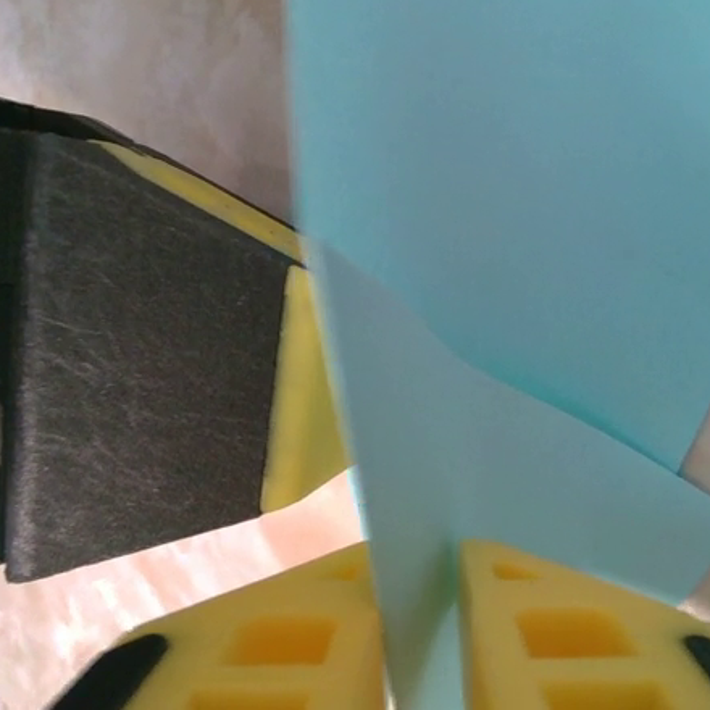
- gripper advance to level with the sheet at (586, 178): 3.9 cm.
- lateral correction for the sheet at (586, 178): Right.
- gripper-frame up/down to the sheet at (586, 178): Up by 4.9 cm.
